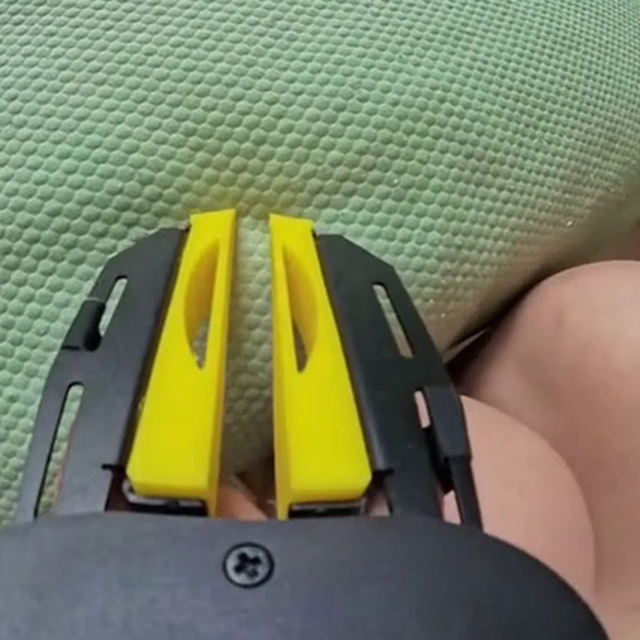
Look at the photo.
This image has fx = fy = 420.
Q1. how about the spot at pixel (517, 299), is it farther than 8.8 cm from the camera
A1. Yes.

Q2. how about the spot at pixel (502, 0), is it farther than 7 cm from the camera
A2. Yes.

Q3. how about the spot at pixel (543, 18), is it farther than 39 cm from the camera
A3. No.

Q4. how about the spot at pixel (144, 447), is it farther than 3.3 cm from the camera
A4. Yes.

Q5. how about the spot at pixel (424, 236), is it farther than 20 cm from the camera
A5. No.

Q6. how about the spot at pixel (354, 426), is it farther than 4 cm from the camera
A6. Yes.

